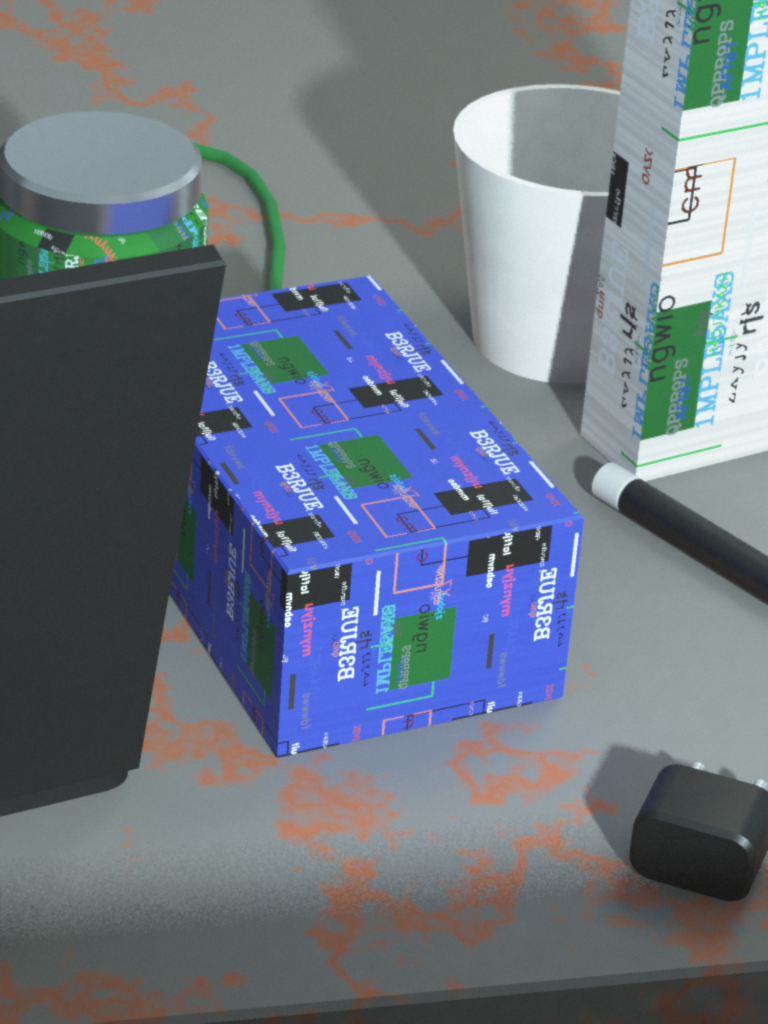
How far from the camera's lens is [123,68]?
131.0 centimetres

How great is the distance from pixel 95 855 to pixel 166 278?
7.71 inches

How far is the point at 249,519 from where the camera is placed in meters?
0.895

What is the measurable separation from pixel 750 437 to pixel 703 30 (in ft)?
0.543

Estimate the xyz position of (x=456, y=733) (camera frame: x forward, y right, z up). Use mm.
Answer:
(925, 22, -67)

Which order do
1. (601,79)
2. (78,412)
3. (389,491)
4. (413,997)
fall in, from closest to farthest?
(78,412) < (413,997) < (389,491) < (601,79)

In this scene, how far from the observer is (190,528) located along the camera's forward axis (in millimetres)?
946

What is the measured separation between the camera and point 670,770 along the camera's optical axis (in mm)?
877

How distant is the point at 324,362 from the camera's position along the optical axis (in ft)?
3.196

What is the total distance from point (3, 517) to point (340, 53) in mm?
593

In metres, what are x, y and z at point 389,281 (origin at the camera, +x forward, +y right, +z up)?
(1.164, 0.002, 0.087)

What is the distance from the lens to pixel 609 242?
3.384 ft

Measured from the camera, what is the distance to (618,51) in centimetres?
135.8

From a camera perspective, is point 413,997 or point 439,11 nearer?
point 413,997

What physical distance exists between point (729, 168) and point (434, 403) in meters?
0.131

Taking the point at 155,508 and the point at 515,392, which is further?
the point at 515,392

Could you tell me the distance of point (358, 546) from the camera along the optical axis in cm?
88.6
